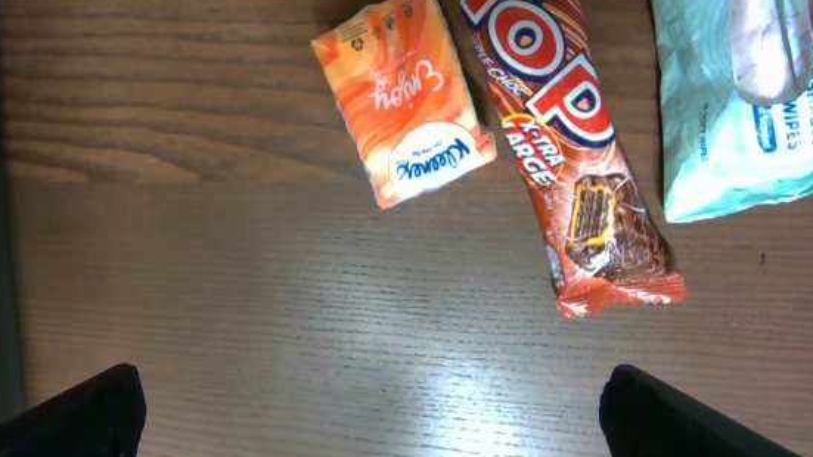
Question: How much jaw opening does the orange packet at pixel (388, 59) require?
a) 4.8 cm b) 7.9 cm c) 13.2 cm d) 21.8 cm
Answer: a) 4.8 cm

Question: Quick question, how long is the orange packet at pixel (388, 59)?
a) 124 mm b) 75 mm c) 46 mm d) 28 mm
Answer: b) 75 mm

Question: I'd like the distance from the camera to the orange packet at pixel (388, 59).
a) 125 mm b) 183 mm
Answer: b) 183 mm

